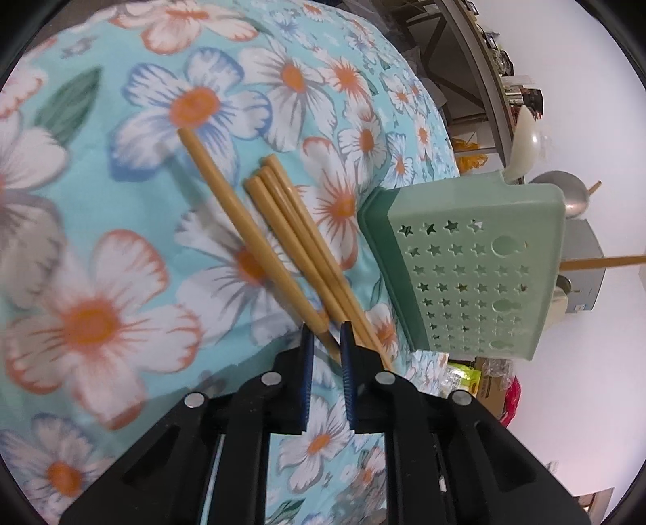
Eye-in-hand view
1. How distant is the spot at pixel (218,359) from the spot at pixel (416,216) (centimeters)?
14.0
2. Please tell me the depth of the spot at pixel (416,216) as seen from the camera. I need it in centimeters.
15.2
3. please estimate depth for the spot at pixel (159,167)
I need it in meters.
0.065
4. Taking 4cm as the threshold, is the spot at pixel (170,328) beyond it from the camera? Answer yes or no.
yes
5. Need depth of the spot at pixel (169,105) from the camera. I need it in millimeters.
62
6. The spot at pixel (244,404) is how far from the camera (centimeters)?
6.5
